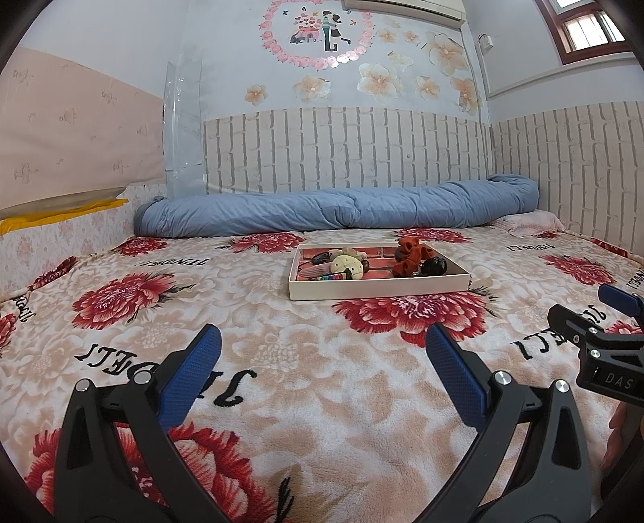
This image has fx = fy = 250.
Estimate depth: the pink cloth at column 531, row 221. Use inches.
Approximately 32.5 in
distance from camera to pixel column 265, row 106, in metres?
Approximately 1.199 m
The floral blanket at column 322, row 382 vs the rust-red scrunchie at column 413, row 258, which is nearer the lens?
The floral blanket
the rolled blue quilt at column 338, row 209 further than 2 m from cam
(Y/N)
N
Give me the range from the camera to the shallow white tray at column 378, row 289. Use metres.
Approximately 0.401 m
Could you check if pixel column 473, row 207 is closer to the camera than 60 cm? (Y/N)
N
